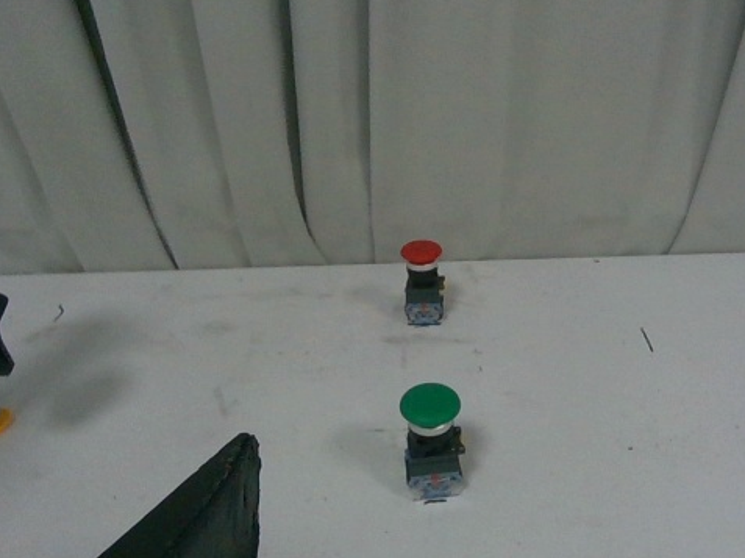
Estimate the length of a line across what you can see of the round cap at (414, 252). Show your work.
True size ≈ 3.7 cm
Edges: (400, 252), (441, 252)
Apparent size = 441 − 400 = 41 px
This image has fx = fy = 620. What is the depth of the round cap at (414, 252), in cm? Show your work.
Distance from the camera = focal length × true size ÷ apparent size = 620 × 3.7 ÷ 41 = 56.0 cm
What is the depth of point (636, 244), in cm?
69.4
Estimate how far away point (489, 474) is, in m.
0.439
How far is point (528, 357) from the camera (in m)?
0.554
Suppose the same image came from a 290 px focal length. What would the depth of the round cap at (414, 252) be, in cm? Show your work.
Distance from the camera = focal length × true size ÷ apparent size = 290 × 3.7 ÷ 41 = 26.2 cm
